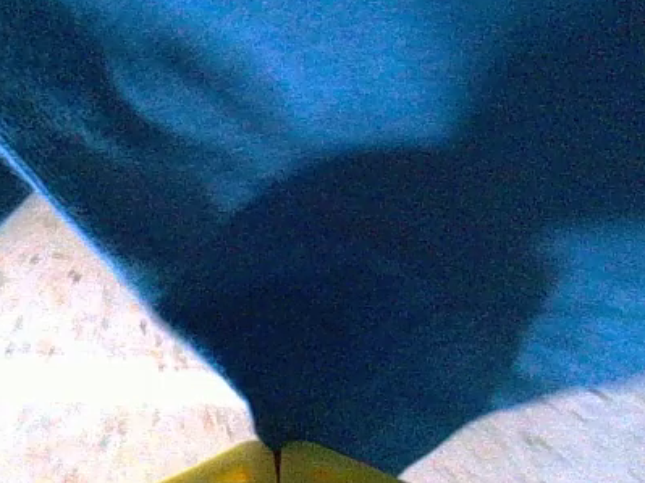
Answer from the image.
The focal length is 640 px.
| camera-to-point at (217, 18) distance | 8.8 centimeters |
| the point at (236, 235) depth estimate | 10.2 centimeters |
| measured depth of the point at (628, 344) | 11.9 centimeters |
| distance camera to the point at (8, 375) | 11.1 centimeters |
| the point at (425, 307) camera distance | 11.3 centimeters |
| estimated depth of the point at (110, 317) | 10.8 centimeters |
